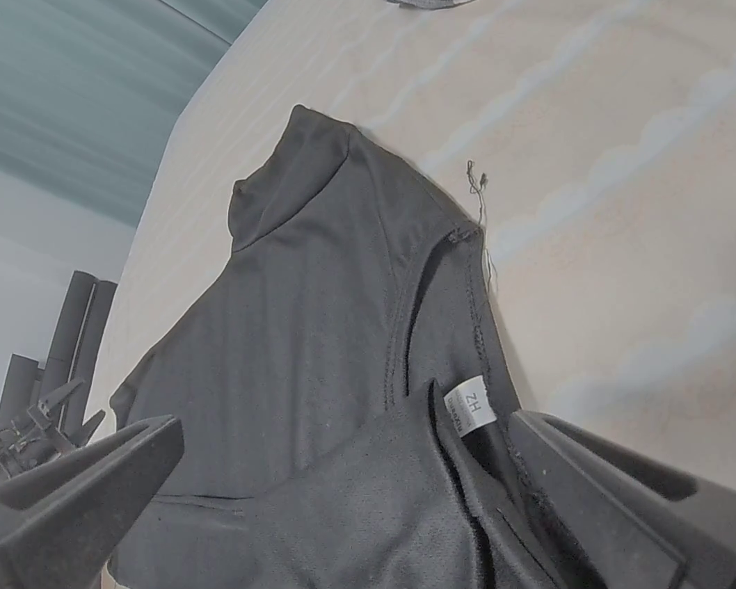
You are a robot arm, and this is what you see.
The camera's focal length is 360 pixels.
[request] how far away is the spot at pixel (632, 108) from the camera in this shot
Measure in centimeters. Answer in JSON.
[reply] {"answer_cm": 13.3}
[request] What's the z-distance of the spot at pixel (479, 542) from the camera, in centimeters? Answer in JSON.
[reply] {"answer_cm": 12.1}
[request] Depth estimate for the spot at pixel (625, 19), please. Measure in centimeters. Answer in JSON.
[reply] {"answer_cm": 13.7}
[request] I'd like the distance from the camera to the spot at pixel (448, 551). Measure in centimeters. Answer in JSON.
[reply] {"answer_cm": 12.5}
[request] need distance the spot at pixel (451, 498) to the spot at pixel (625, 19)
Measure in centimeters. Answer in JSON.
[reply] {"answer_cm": 24.6}
